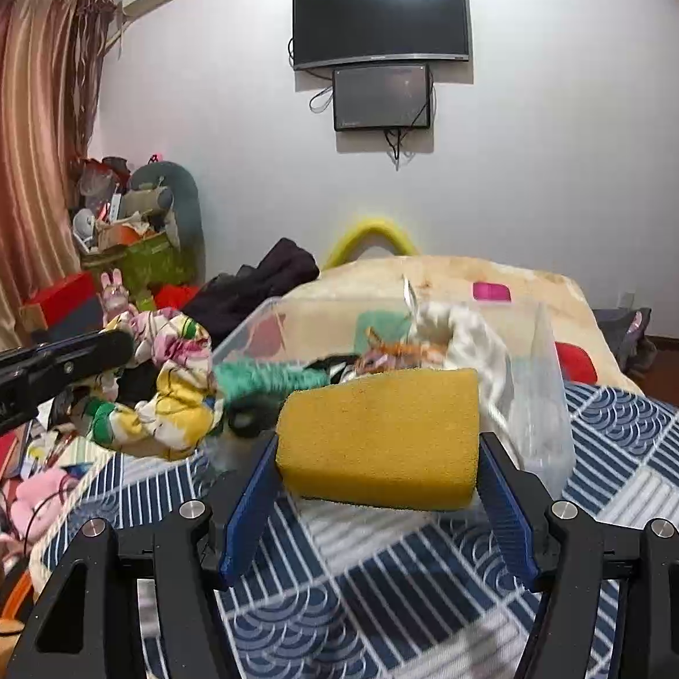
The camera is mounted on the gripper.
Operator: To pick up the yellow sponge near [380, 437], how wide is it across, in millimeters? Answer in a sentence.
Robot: The physical width of the yellow sponge near [380, 437] comes out to 43 millimeters.
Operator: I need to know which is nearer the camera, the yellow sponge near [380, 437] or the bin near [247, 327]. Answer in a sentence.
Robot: Between the yellow sponge near [380, 437] and the bin near [247, 327], the one closer to the camera is the yellow sponge.
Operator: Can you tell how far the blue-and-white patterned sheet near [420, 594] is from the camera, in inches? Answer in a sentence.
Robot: Looking through the camera, the blue-and-white patterned sheet near [420, 594] is about 7 inches away.
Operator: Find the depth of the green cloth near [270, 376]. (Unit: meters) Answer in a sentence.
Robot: The camera sees the green cloth near [270, 376] at a depth of 0.23 meters.
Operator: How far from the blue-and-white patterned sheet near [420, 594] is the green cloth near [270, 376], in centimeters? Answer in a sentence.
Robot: Taking depth into account, the green cloth near [270, 376] and the blue-and-white patterned sheet near [420, 594] are 17 centimeters apart.
